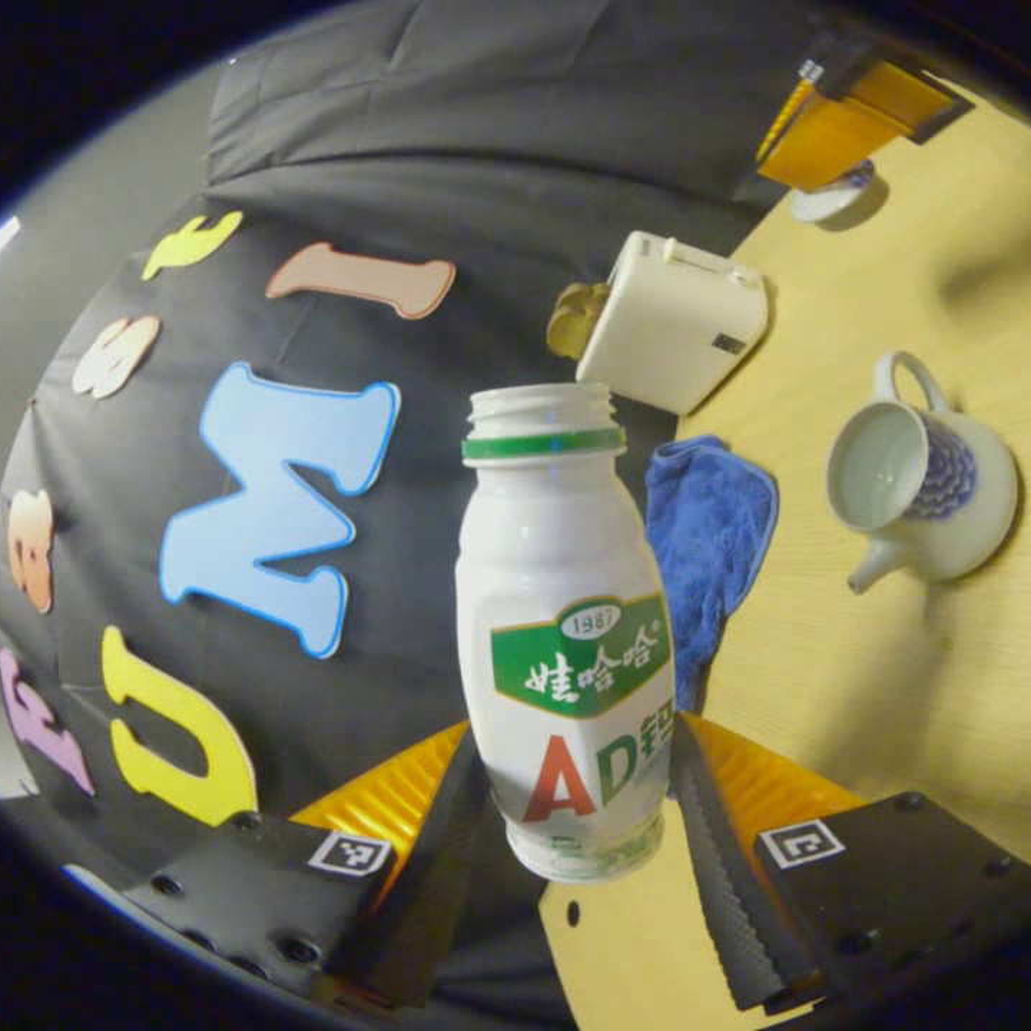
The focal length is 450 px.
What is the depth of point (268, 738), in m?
0.420
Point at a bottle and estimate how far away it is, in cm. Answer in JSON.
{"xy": [559, 589], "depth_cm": 9.0}
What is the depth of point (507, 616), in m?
0.092
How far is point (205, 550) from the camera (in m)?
0.435
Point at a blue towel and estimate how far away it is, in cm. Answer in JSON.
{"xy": [712, 491], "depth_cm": 41.8}
